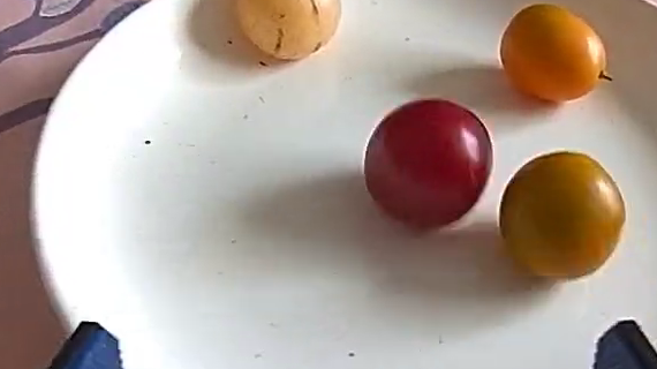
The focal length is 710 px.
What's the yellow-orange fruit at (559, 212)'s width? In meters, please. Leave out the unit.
0.04
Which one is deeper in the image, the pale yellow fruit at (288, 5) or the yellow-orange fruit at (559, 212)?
pale yellow fruit
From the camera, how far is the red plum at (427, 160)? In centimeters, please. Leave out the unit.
20
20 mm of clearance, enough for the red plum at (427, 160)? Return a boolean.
false
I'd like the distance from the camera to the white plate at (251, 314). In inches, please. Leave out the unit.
8
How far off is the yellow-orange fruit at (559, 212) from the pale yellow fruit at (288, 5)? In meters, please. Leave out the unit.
0.13
